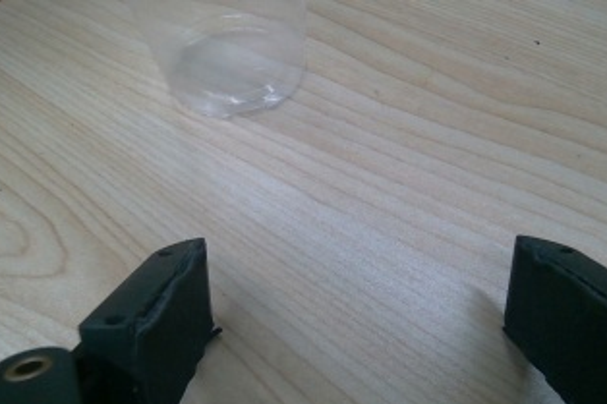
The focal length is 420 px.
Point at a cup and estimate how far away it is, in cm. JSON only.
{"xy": [227, 43], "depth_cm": 13.2}
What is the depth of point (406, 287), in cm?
10.8
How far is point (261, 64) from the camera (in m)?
0.135
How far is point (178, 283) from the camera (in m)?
0.072
